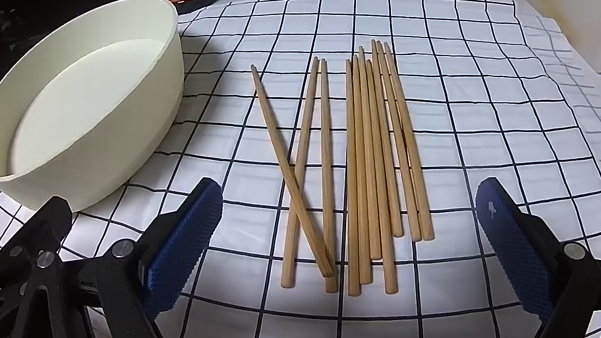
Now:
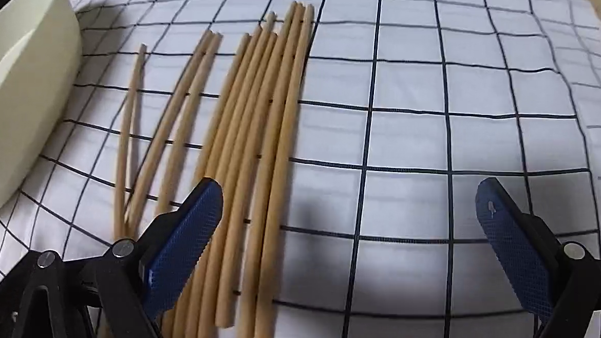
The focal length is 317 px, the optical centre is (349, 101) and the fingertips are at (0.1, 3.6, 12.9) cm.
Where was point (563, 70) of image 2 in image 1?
[552, 77]
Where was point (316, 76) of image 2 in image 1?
[408, 85]
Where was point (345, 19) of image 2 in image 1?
[412, 52]
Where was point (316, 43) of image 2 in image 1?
[399, 66]
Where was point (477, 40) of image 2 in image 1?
[497, 62]
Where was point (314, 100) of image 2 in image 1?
[413, 98]
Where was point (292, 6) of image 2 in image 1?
[372, 43]
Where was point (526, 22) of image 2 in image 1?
[524, 50]
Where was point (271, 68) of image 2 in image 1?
[377, 81]
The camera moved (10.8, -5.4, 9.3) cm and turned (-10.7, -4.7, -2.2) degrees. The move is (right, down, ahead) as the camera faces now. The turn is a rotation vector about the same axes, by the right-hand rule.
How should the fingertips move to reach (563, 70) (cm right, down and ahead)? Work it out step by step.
Same point in image 1: (552, 77)
Lens distortion: large, but it mostly cancels out here
Corrected for the turn = (552, 77) rotated by (10.7, 4.7, 2.2) degrees = (600, 22)
Disparity in y = 22 - 70 = -48 px
Pixels from centre = 22 - 101 = -79 px
Depth = (focal length * move down - pixels from centre * move ahead) / disparity = (317 * (-5.4) - (-79) * 9.3) / (-48) = (-1711.8 - (-734.7)) / (-48) = -977.1 / (-48) = 20.4 cm
Right of the camera: about 16.6 cm
Down from the camera: about -2.4 cm
From the fingertips = (right, down, depth) - fingertips = (16.6, -2.4, 20.4) - (0.1, 3.6, 12.9) = (16.5, -6.0, 7.5) cm
Between the fingers? no
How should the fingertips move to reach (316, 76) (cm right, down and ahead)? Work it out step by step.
Same point in image 1: (408, 85)
Lens distortion: small
Corrected for the turn = (408, 85) rotated by (10.7, 4.7, 2.2) degrees = (439, 26)
Disparity in x = 439 - 316 = 123 px
Pixels from centre = 439 - 349 = 90 px
Depth = (focal length * move right - pixels from centre * move ahead) / disparity = (317 * 10.8 - 90 * 9.3) / 123 = (3423.6 - 837) / 123 = 2586.6 / 123 = 21.0 cm
Right of the camera = (x - centre x) * depth / focal length = (316 - 349) * 21.0 / 317 = -2.2 cm
Down from the camera = (y - centre y) * depth / focal length = (76 - 101) * 21.0 / 317 = -1.7 cm
From the fingertips = (right, down, depth) - fingertips = (-2.2, -1.7, 21.0) - (0.1, 3.6, 12.9) = (-2.3, -5.3, 8.1) cm
Between the fingers? no
